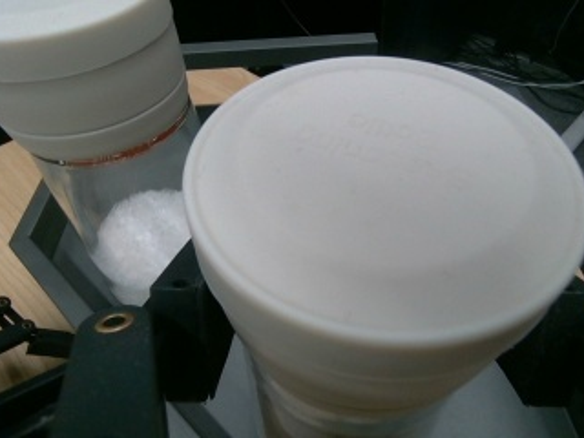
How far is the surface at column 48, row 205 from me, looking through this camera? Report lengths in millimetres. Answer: approx. 216 millimetres
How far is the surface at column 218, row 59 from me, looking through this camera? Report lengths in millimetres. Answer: approx. 253 millimetres
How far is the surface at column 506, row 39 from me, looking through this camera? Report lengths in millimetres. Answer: approx. 1816 millimetres
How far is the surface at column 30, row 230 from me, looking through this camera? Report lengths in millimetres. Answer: approx. 203 millimetres
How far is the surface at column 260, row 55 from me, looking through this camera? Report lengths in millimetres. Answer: approx. 248 millimetres
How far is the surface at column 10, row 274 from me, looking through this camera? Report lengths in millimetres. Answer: approx. 342 millimetres
